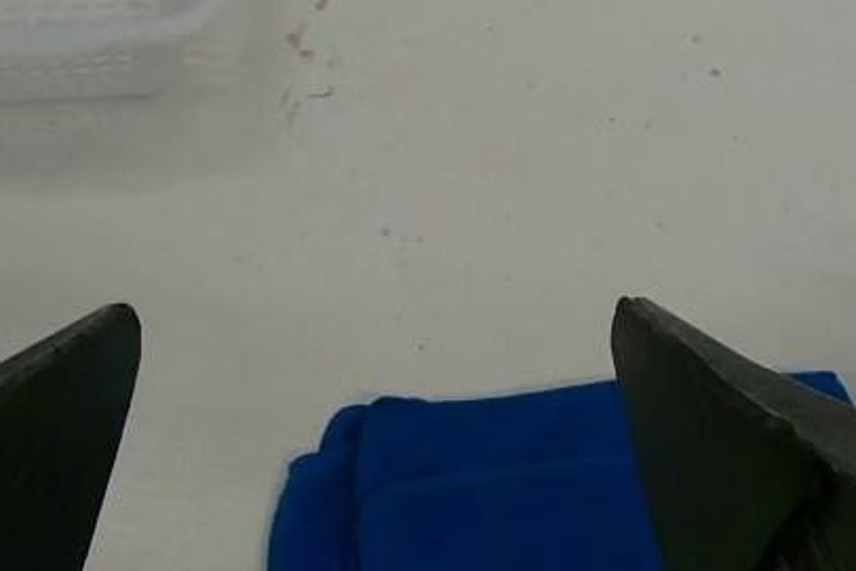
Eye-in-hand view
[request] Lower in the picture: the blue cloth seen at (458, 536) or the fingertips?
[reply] In the picture, the blue cloth seen at (458, 536) appears lower than the fingertips.
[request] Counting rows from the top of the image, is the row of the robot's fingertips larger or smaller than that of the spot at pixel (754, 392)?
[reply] The row number is smaller for the robot's fingertips.
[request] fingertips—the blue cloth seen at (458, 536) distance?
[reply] My estimate: 255 mm.
